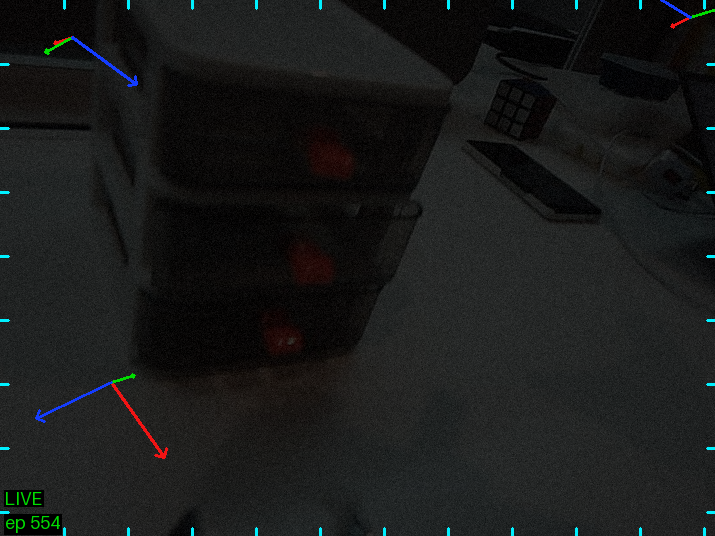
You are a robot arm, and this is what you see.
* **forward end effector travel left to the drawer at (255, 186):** 18 centimetres
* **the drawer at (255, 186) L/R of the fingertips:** left
